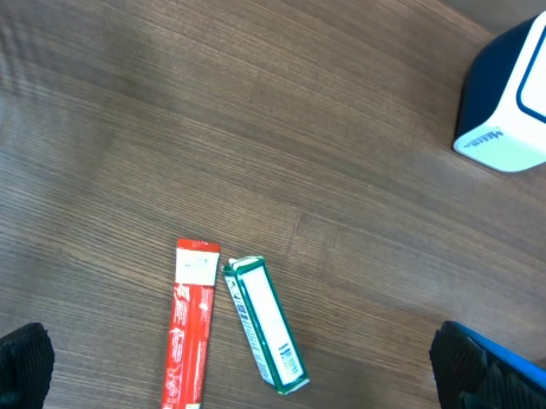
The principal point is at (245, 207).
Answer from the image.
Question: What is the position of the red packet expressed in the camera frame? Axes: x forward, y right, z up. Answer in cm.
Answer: (28.9, -3.5, -3.6)

